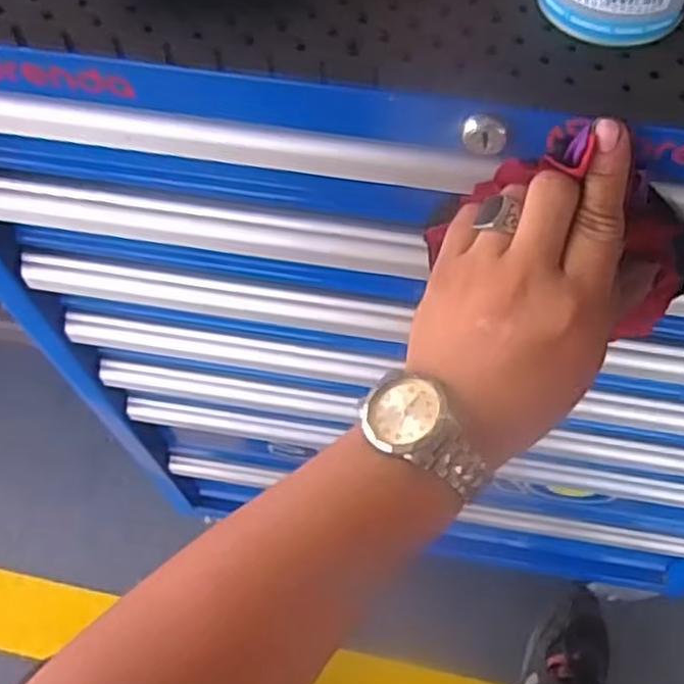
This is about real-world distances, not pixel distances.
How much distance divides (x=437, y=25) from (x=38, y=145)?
28.9 cm

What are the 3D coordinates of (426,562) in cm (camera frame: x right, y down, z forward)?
(12.3, 30.9, 104.6)

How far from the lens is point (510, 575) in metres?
1.036

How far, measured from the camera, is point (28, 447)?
1257 mm

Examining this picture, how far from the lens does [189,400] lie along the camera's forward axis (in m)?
0.741

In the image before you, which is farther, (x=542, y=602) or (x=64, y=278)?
(x=542, y=602)

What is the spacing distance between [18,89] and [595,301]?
28.2 cm

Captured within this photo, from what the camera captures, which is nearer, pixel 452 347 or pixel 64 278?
pixel 452 347

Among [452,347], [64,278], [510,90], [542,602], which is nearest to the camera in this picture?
[510,90]

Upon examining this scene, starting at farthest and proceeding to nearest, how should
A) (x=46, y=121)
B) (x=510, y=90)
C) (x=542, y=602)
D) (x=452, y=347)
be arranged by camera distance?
(x=542, y=602) → (x=46, y=121) → (x=452, y=347) → (x=510, y=90)

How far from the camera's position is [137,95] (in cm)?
34.6

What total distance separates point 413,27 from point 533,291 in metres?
0.123

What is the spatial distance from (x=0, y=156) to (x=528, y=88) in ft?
1.088

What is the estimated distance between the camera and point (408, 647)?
3.481ft

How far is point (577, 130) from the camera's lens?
0.311 m

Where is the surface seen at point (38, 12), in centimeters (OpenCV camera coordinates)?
(-12.9, -14.1, 33.3)

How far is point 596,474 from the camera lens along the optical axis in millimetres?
720

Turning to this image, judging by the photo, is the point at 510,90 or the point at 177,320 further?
the point at 177,320

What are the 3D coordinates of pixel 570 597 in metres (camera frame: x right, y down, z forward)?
(0.329, 0.365, 1.048)

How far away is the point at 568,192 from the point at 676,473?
457 mm

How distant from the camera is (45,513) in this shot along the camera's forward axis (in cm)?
125.0

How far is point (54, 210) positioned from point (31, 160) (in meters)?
0.038

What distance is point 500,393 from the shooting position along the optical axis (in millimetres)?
330
